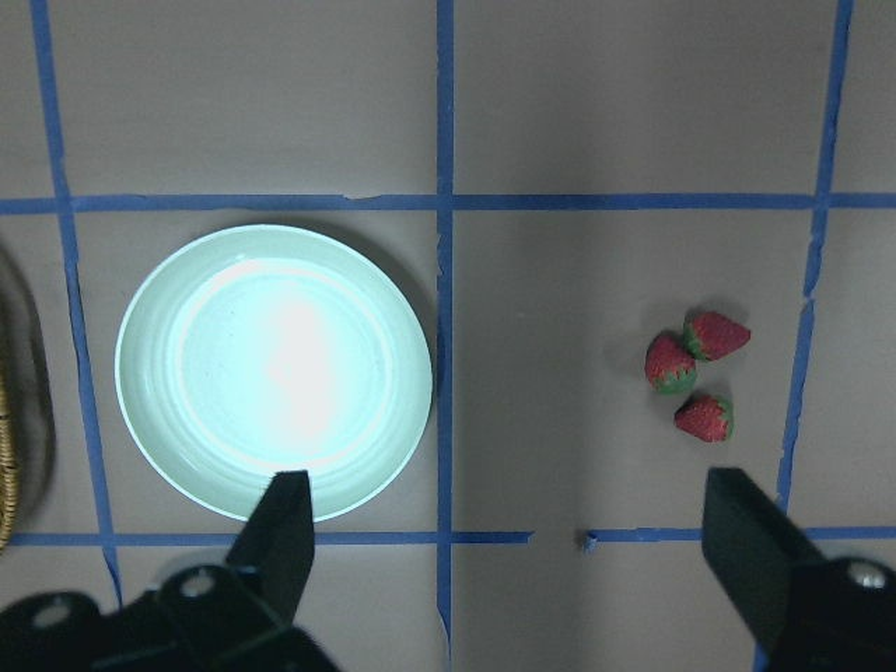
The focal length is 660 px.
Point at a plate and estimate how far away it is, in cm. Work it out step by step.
Position in the image: (272, 353)
Opposite edges: (115, 369), (431, 374)
Size in pixels = sqrt((431 - 115)^2 + (374 - 369)^2) = 316 px
Real size: about 19.8 cm
Distance from the camera = focal length * real size / size in pixels = 660 * 19.8 / 316 = 41.4 cm
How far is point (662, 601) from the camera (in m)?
0.482
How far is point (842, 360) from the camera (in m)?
0.440
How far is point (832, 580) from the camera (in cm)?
10.0
